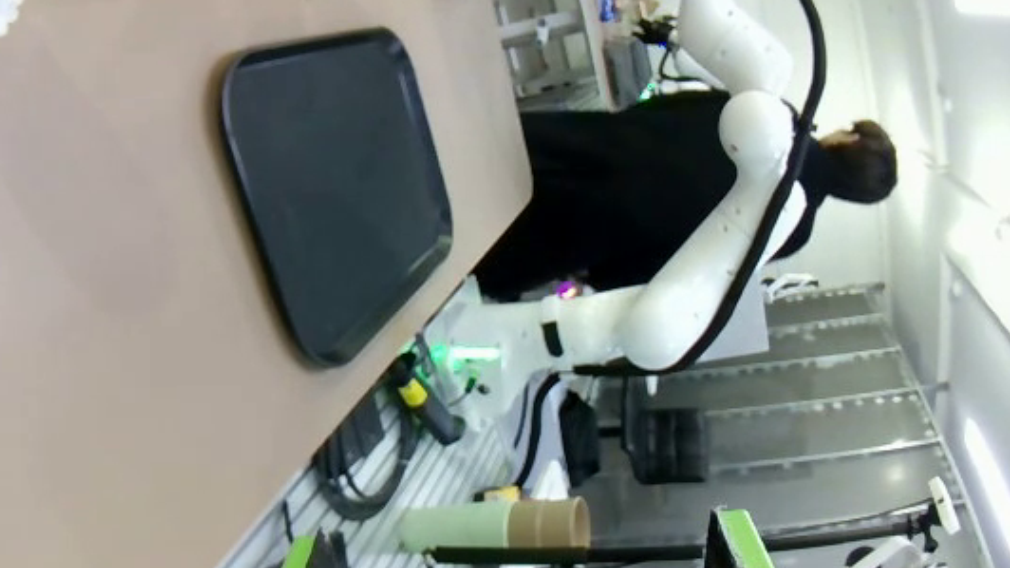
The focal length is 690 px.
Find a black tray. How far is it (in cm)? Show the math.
Location: (325, 128)
Endpoints: (302, 43), (379, 329)
Apparent span = sqrt((379 - 302)**2 + (329 - 43)**2) = 296 px
Physical span ~ 26.4 cm
Depth = focal length * physical span / apparent span = 690 * 26.4 / 296 = 61.5 cm
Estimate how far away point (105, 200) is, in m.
0.363
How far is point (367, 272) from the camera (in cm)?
63.7
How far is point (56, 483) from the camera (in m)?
0.306
